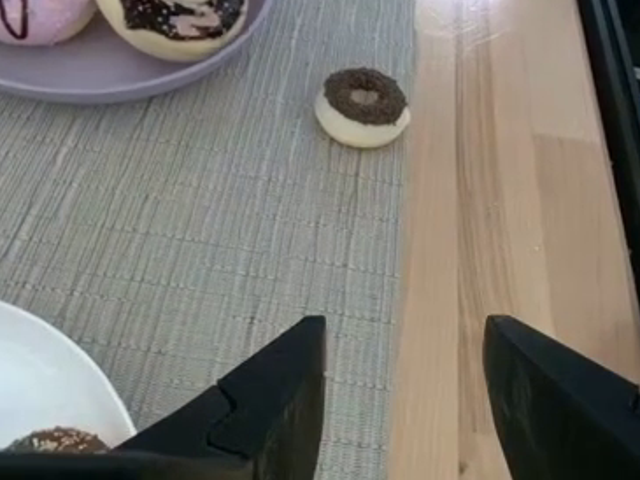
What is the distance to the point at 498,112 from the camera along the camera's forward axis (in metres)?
0.34

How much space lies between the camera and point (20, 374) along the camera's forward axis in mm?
210

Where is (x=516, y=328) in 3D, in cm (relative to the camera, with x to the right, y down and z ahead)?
(3.3, 1.5, 9.4)

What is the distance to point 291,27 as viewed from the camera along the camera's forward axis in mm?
353

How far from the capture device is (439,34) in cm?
36.8

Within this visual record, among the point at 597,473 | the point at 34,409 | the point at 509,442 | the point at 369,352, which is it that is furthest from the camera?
the point at 369,352

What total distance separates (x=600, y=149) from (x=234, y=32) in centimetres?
22.0

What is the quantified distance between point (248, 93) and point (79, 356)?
17.3 cm

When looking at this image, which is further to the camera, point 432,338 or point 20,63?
point 20,63

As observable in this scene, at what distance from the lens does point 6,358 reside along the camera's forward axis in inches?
8.33

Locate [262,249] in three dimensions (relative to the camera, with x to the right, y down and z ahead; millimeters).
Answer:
(-27, 5, 264)

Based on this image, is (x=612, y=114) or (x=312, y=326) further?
(x=612, y=114)

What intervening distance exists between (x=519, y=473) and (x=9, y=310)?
192 millimetres

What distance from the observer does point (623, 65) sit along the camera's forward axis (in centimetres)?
36.9

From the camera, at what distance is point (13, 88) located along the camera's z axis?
267 millimetres

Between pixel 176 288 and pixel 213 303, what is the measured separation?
18mm

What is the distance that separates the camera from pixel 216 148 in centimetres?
29.4
